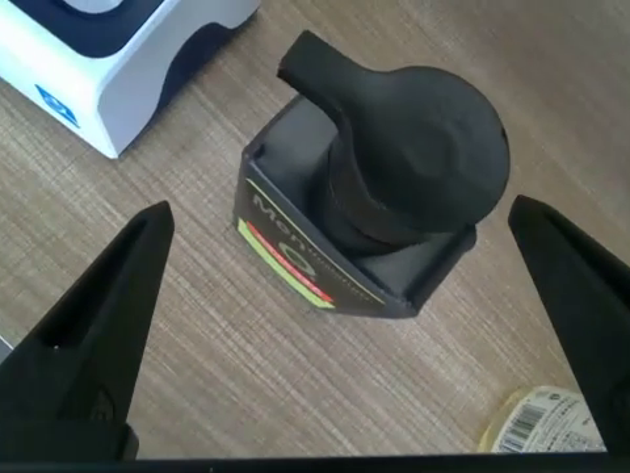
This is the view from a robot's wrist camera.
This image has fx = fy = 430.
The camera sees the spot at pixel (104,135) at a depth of 17.2 cm.
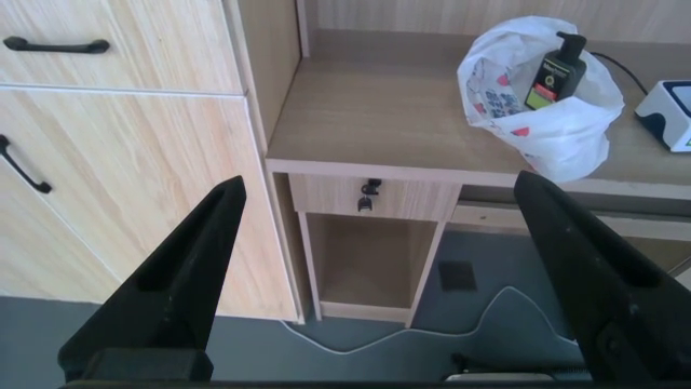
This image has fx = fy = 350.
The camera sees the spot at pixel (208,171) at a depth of 55.5 cm.
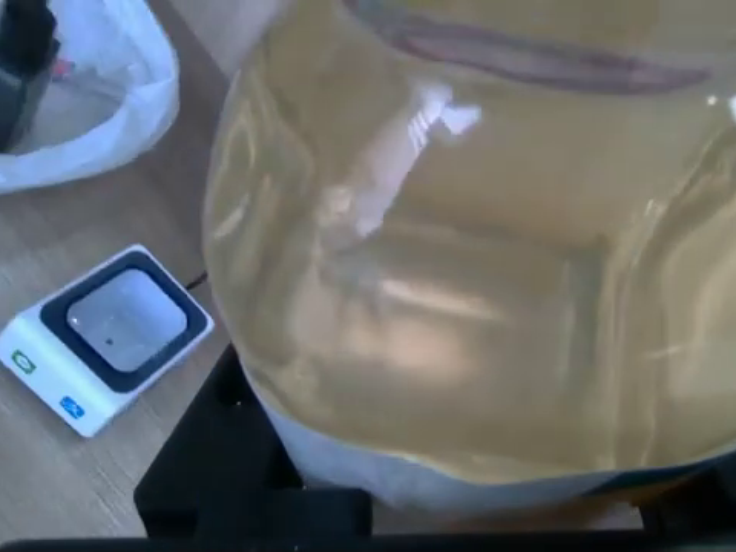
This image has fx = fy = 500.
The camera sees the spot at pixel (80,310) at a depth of 40.2 cm.
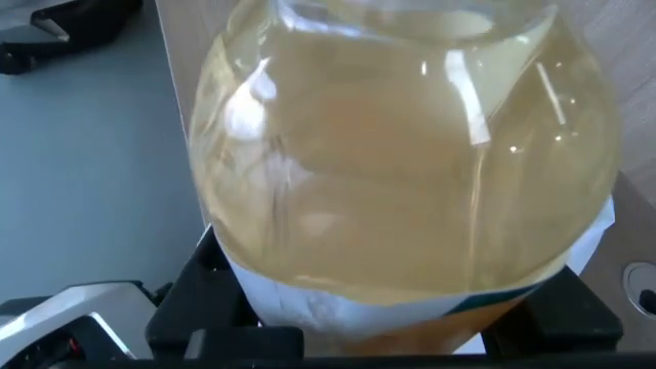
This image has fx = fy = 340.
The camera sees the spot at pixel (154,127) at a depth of 111.0 cm.
